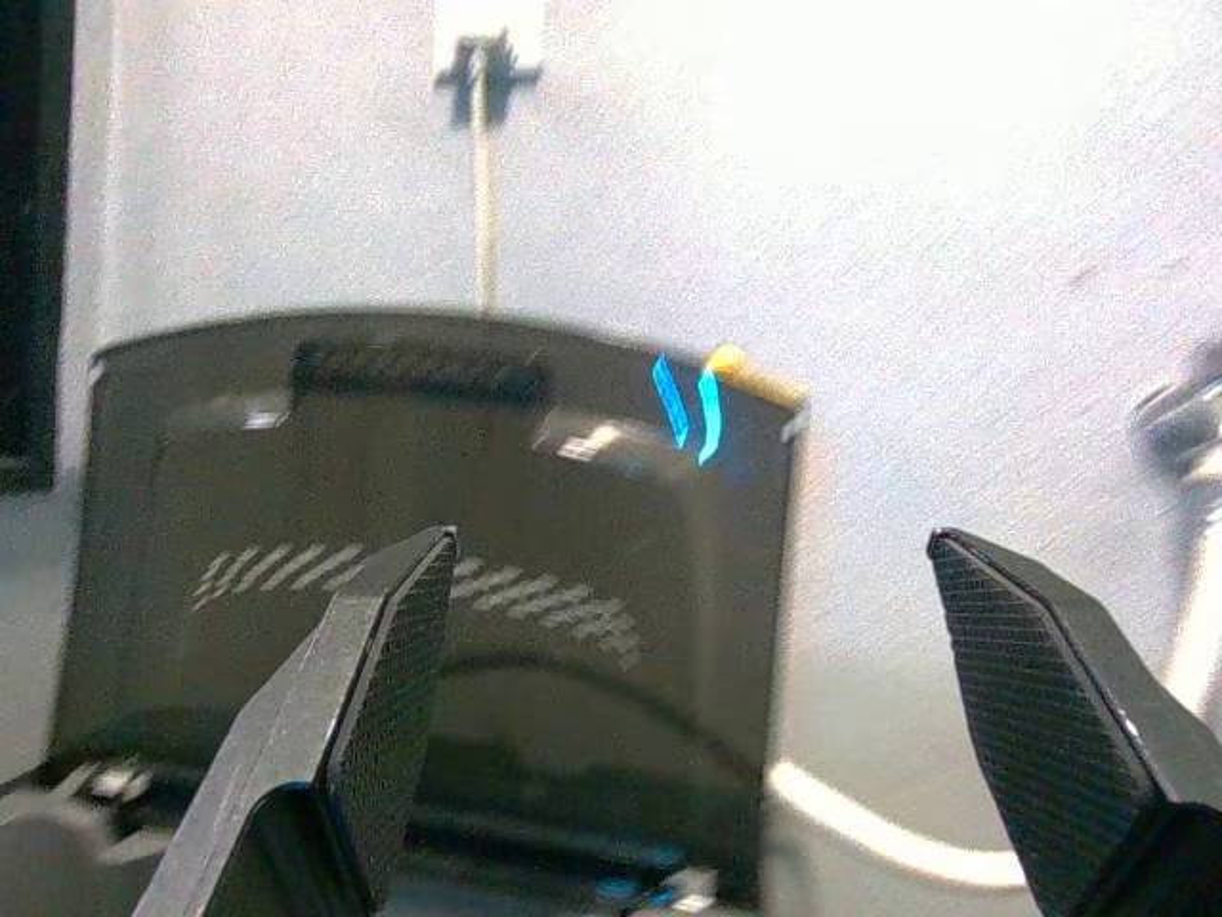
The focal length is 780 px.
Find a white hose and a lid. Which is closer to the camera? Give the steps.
White hose: pixel (862, 843), depth ≈ 36.9 cm
Lid: pixel (573, 516), depth ≈ 41.3 cm
Compare the depths: 36.9 < 41.3
Closer to the camera: white hose
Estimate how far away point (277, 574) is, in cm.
43.6
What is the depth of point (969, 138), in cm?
53.1
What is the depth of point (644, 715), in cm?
41.2
